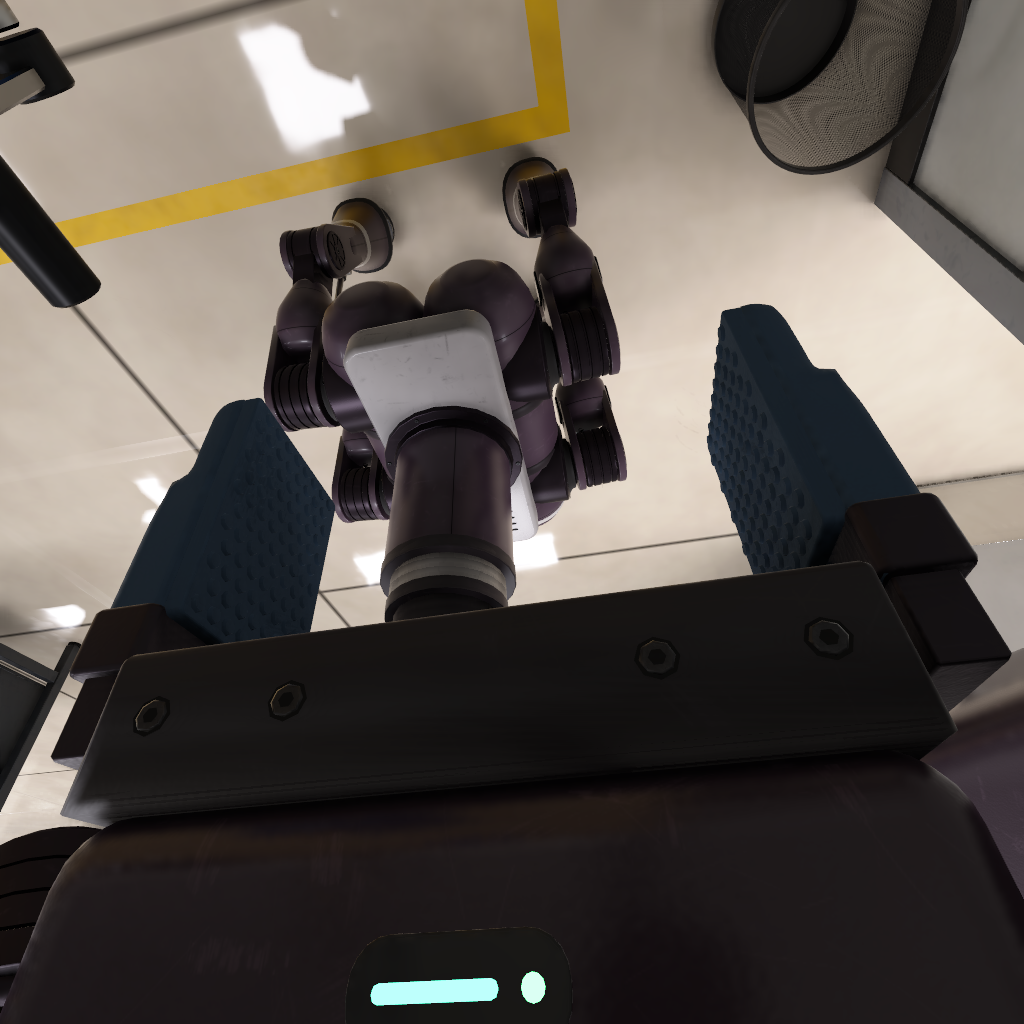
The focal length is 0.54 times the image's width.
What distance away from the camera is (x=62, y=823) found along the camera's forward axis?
475.9 cm

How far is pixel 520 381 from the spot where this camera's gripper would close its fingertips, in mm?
653

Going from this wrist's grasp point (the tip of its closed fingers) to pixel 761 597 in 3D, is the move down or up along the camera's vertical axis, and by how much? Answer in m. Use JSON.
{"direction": "down", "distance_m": 0.030}

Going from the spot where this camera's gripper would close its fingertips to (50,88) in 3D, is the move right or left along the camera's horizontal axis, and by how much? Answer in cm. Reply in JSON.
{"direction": "left", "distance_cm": 19.2}

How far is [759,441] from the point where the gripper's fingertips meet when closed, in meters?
0.057

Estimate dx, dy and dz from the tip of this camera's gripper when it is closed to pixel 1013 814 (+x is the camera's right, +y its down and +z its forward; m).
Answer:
(0.181, 0.128, 0.072)

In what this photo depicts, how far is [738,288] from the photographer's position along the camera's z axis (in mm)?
1279

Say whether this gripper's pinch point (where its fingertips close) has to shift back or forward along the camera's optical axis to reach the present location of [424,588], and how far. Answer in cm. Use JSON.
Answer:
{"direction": "forward", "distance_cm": 47.3}

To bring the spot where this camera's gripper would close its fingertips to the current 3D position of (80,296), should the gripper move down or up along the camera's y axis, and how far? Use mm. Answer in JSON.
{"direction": "up", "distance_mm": 71}

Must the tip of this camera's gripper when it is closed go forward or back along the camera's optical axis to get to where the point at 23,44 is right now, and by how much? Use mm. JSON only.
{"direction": "forward", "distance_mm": 100}

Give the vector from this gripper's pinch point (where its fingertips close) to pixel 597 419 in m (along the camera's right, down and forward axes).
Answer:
(0.151, -0.140, 0.855)

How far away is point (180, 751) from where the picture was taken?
0.066 metres

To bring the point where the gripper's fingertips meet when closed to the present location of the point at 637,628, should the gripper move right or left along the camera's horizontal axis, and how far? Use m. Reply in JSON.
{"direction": "right", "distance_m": 0.017}

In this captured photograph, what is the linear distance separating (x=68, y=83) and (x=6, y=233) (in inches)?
3.25

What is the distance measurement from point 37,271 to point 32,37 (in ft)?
0.315

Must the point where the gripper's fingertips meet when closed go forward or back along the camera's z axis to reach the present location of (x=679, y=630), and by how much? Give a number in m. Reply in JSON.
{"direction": "back", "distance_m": 0.066}

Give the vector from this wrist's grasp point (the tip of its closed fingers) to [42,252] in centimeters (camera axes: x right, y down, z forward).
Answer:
(-18.4, -8.3, 9.7)

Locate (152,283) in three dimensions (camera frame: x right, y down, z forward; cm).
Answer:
(-77.4, -49.2, 122.5)

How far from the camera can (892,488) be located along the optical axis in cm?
7.7
